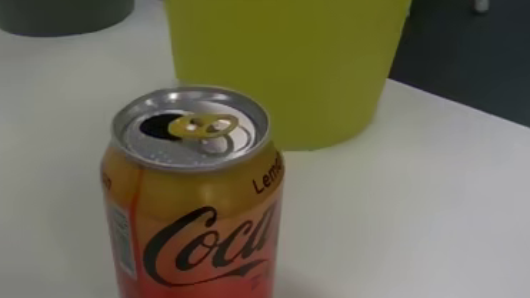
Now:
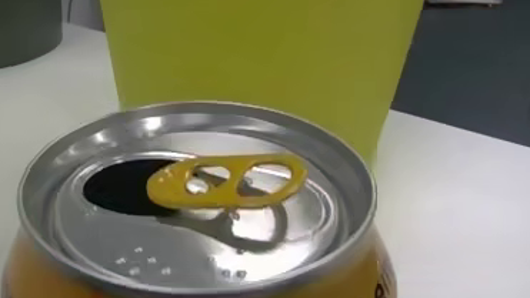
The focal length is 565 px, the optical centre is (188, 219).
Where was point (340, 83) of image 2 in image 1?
[336, 62]
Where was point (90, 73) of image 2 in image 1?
[155, 40]
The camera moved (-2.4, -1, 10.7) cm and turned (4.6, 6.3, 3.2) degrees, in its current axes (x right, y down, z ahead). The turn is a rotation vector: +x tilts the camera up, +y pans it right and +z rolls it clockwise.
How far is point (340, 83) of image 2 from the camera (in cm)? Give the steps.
In image 1: (336, 62)
Lens distortion: small
Without the rotation = (336, 62) rotated by (-4.6, -6.3, -3.2) degrees = (262, 107)
Parallax in x = 262 - 340 = -78 px
Pixels from centre = 262 - 188 = 74 px
Depth = (focal length * move right - pixels from centre * move ahead) / parallax = (565 * (-2.4) - 74 * 10.7) / (-78) = (-1356 - 791.8) / (-78) = -2147.8 / (-78) = 27.5 cm
